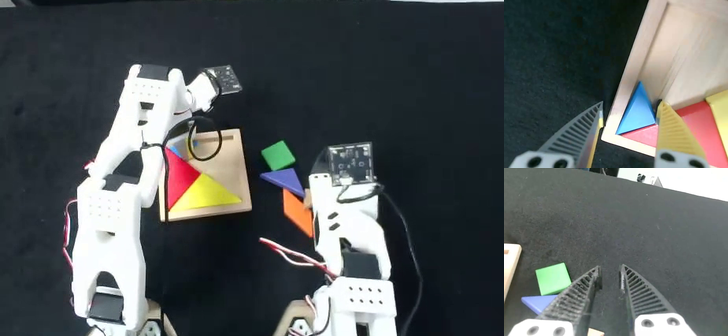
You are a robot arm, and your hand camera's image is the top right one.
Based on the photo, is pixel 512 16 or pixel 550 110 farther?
pixel 550 110

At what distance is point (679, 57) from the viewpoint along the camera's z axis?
10.1cm

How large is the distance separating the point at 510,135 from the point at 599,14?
127 mm

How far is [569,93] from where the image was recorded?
11.7 centimetres

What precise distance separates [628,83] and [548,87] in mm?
58

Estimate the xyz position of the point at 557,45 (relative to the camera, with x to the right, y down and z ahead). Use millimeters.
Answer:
(-35, -23, 103)

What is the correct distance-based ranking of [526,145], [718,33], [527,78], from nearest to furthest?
1. [718,33]
2. [527,78]
3. [526,145]

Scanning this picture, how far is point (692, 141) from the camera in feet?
0.282

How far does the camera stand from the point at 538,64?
4.32 inches

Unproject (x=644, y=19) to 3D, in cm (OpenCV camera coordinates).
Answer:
(1.9, -3.6, 9.2)

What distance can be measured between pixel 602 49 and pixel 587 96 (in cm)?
3.7

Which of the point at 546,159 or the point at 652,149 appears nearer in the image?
the point at 546,159

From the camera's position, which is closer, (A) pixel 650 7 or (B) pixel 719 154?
(A) pixel 650 7

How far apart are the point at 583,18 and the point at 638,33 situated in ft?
0.111

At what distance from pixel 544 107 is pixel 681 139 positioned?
9.8 cm

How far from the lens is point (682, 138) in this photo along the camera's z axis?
0.089m

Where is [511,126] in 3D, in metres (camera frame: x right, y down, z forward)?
(-0.085, 0.037, 0.135)

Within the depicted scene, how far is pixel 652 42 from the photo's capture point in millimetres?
98

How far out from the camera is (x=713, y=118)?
11.1cm

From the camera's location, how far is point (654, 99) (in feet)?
0.379

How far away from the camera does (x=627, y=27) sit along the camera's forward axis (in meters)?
0.096

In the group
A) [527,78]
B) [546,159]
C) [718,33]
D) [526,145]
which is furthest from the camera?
[526,145]
